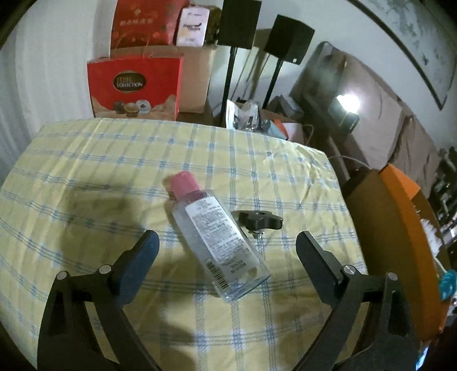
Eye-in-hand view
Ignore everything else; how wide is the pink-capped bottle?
4.2 cm
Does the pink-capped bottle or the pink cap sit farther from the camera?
the pink cap
